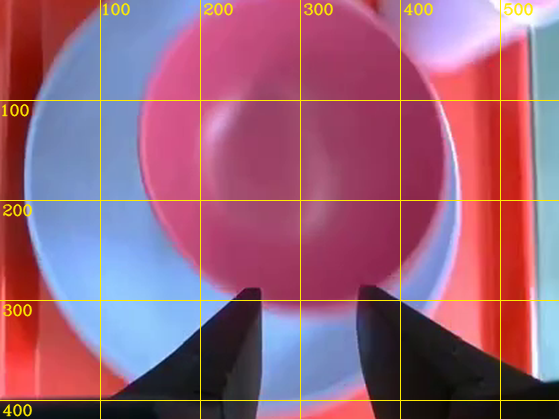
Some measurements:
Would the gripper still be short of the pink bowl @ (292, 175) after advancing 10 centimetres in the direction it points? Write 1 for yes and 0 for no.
1
